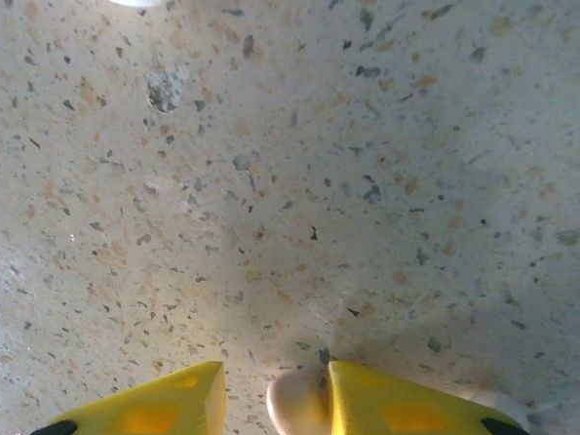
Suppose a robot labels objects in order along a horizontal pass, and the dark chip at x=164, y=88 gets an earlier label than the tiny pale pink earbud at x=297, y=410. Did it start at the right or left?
left

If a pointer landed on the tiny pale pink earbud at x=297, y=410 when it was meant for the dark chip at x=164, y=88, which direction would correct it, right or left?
left

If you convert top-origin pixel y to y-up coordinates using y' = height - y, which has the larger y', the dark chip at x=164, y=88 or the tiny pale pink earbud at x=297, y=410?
the dark chip

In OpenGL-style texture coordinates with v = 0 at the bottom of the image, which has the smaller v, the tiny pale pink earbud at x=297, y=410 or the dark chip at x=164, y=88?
the tiny pale pink earbud

